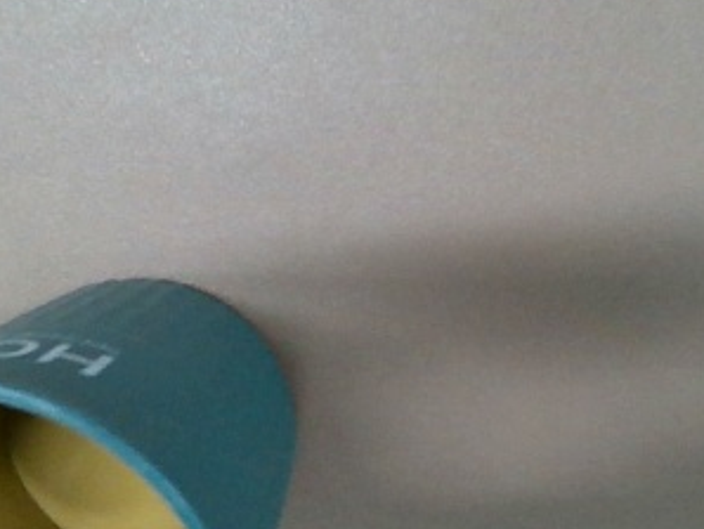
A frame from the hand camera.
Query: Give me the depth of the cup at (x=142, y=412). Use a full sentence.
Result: The estimated depth of the cup at (x=142, y=412) from the camera is 5.6 in.
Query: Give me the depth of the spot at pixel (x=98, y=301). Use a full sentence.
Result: The estimated depth of the spot at pixel (x=98, y=301) from the camera is 7.6 in.
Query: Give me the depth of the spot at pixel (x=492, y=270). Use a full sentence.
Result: The estimated depth of the spot at pixel (x=492, y=270) from the camera is 8.3 in.
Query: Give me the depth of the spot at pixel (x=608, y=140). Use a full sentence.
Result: The estimated depth of the spot at pixel (x=608, y=140) from the camera is 8.1 in.
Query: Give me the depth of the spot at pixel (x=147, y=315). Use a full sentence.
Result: The estimated depth of the spot at pixel (x=147, y=315) from the camera is 7.3 in.
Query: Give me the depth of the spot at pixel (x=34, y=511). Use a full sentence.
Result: The estimated depth of the spot at pixel (x=34, y=511) from the camera is 8.5 in.
